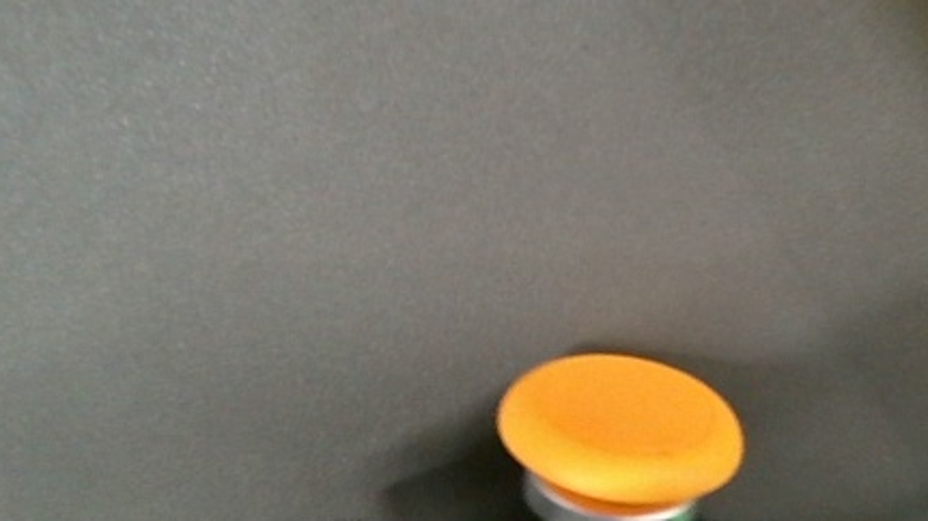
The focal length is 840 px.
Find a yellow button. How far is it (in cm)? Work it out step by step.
Pixel: (627, 435)
Endpoints: (500, 434), (741, 434)
Apparent span = 741 - 500 = 241 px
Real span ≈ 3.8 cm
Depth = focal length * real span / apparent span = 840 * 3.8 / 241 = 13.2 cm
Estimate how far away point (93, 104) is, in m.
0.140
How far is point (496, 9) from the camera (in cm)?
13.6
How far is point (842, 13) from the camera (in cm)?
13.5
